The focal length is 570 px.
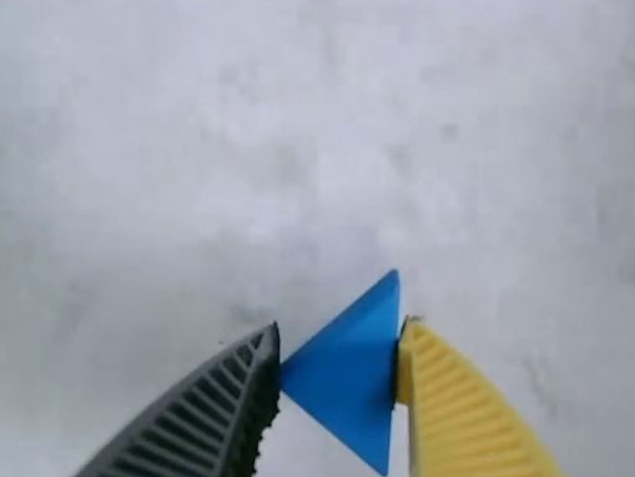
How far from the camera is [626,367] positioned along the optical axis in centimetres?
14.6

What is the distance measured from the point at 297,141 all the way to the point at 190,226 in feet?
0.103

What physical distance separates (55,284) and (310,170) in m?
0.067

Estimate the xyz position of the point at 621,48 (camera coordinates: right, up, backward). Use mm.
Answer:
(59, 37, -112)

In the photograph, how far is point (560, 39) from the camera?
111 millimetres

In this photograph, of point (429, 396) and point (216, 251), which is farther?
point (216, 251)

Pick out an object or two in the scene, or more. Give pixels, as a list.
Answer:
- small blue triangle (349, 376)

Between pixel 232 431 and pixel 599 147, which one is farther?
pixel 599 147

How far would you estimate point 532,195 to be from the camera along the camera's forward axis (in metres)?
0.125

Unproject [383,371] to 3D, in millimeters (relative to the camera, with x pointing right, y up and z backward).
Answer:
(14, -29, -123)

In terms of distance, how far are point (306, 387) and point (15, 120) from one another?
0.274ft

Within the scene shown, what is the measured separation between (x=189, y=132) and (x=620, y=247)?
9.9 cm

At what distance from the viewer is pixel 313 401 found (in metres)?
0.125

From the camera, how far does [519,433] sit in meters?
0.098

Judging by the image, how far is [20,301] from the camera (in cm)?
13.7

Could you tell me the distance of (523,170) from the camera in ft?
0.401

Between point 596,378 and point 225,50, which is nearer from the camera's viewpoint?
point 225,50

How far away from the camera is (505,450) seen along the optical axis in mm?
95
